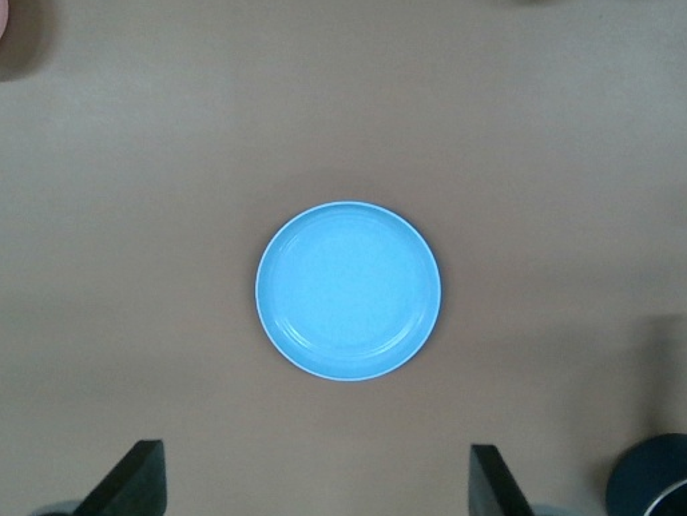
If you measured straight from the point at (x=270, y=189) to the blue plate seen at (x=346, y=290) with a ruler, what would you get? I get 138 mm.
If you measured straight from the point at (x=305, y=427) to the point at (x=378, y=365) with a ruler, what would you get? I get 124 mm.
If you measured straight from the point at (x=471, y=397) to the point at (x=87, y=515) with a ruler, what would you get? I get 537 mm.
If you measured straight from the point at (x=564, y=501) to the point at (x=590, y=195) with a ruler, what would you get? I get 373 mm.
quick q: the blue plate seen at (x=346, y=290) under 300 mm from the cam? no
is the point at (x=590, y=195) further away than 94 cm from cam no
